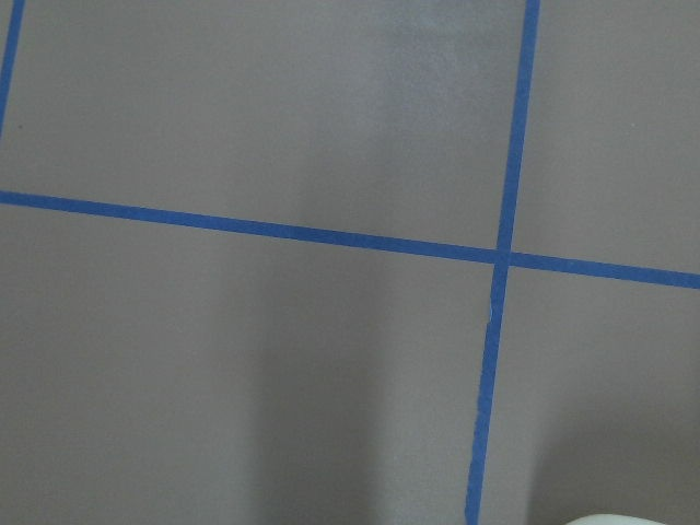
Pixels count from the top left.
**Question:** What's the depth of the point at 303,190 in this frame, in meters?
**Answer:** ~0.373 meters

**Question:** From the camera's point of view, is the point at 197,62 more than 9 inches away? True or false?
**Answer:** true

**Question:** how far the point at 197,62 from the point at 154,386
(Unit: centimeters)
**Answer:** ~24.7 centimeters

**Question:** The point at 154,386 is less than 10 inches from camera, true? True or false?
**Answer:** false

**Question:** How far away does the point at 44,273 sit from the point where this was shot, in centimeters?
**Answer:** ~38.9 centimeters

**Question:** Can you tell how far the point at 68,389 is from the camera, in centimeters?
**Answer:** ~38.2 centimeters

